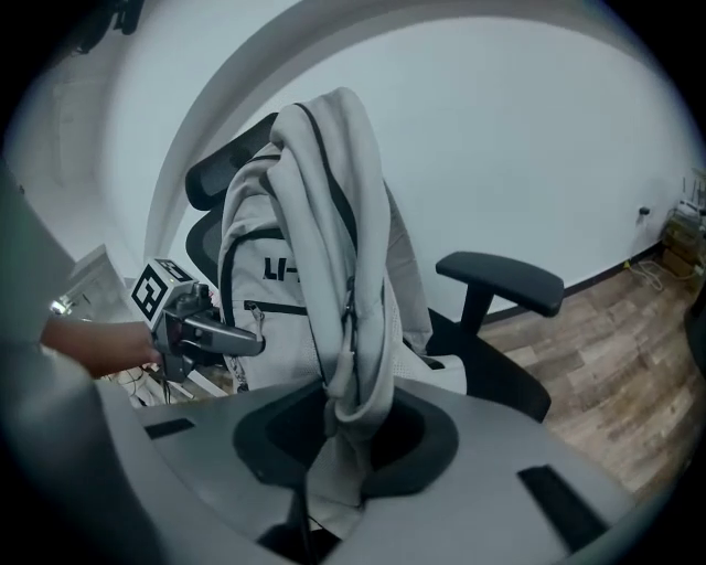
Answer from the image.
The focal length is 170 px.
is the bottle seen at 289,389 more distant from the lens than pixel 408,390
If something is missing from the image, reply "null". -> null
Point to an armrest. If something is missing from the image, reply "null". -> 503,277
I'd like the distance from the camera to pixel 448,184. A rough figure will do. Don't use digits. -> forty-three centimetres
